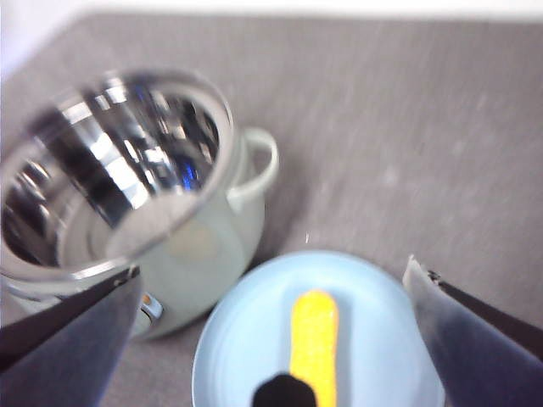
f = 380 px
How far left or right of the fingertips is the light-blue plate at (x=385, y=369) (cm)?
Right: 9 centimeters
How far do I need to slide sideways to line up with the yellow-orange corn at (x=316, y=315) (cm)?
Right: 3 centimeters
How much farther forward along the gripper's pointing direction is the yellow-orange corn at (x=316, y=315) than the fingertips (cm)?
14 centimeters
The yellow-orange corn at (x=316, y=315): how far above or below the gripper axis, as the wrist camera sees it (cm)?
Down: 13 centimeters
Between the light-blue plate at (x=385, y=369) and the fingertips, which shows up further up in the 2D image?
The fingertips
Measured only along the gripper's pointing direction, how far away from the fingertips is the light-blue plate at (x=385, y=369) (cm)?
13 centimeters
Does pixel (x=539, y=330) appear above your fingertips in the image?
No
